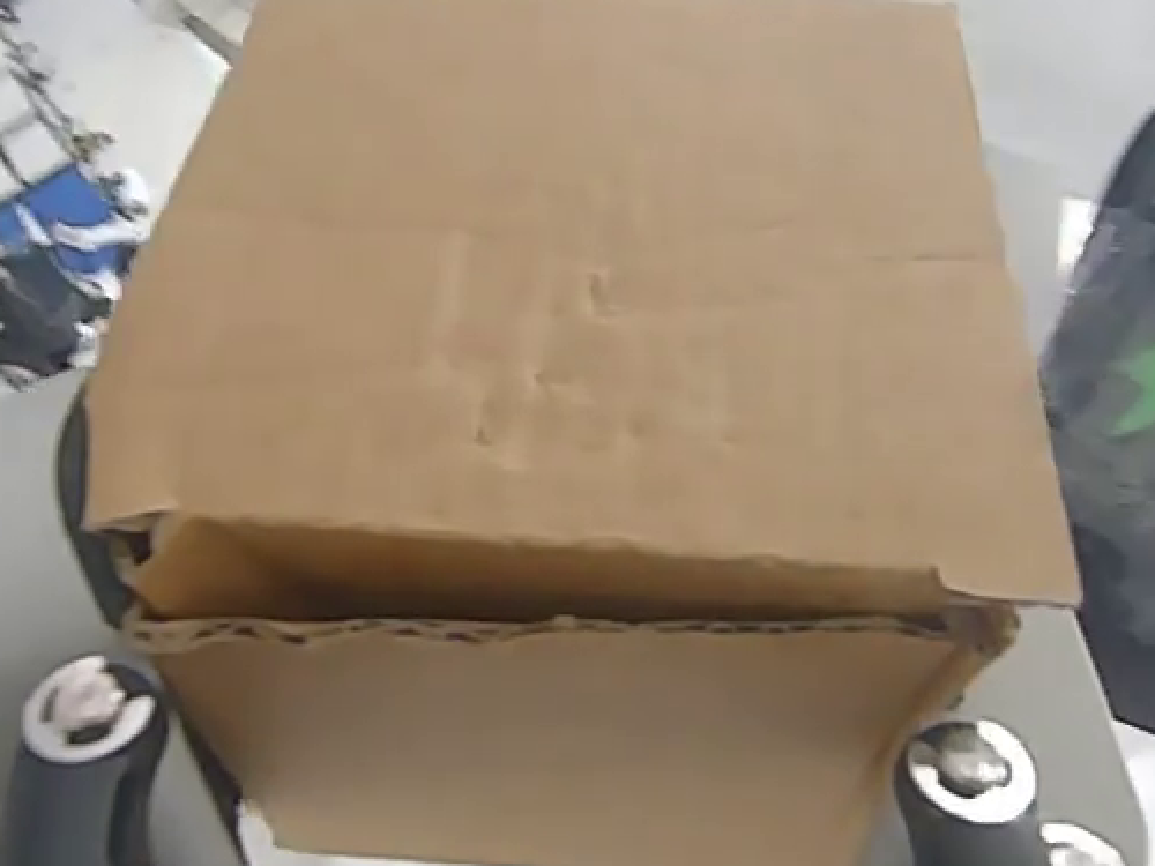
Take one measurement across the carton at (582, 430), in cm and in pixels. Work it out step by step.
Actual span ≈ 7.6 cm
Edges: (85, 404), (1049, 456)
Span in the image = √((1049 - 85)² + (456 - 404)²) = 965 px
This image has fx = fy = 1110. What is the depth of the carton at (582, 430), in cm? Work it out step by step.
Distance = focal length · actual span / span in the image = 1110 · 7.6 / 965 = 8.7 cm
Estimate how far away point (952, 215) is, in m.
0.104
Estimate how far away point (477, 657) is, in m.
0.087
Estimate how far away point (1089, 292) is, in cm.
43.8
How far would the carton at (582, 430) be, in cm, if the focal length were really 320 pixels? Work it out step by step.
Distance = focal length · actual span / span in the image = 320 · 7.6 / 965 = 2.5 cm
